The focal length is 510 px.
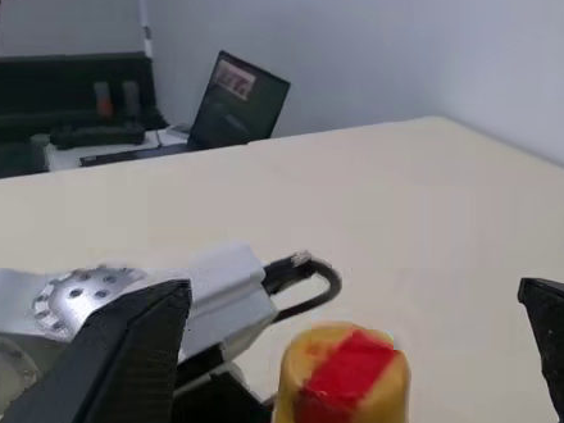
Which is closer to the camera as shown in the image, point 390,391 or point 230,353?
point 390,391

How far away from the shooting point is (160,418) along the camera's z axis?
0.08m

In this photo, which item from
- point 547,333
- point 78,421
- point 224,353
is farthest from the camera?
point 224,353

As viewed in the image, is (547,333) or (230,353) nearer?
(547,333)

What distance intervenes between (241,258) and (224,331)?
0.087ft

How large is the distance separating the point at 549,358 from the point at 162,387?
7.0 cm

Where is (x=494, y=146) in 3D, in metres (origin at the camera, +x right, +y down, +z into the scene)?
(0.340, -0.104, 0.798)

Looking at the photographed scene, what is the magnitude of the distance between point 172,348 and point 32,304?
171 millimetres

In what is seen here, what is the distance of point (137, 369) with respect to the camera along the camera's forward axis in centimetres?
7.4

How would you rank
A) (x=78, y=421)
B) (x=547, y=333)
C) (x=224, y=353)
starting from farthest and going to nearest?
(x=224, y=353)
(x=547, y=333)
(x=78, y=421)

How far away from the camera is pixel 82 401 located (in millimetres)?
60

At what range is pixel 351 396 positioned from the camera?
9.6 cm

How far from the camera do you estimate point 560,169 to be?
723 mm

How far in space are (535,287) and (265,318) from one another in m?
0.10

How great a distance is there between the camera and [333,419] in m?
0.10

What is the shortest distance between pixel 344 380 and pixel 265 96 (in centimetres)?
95.2

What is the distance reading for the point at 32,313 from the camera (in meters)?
0.23

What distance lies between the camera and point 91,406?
6.1 centimetres

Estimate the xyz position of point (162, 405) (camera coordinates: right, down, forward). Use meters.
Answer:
(-0.020, 0.033, 0.083)

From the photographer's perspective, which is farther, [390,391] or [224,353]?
[224,353]

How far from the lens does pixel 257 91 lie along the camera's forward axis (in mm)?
1035

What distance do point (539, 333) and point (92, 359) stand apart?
0.263 feet

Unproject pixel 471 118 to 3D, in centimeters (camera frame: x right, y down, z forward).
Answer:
(33.1, -16.3, 87.8)
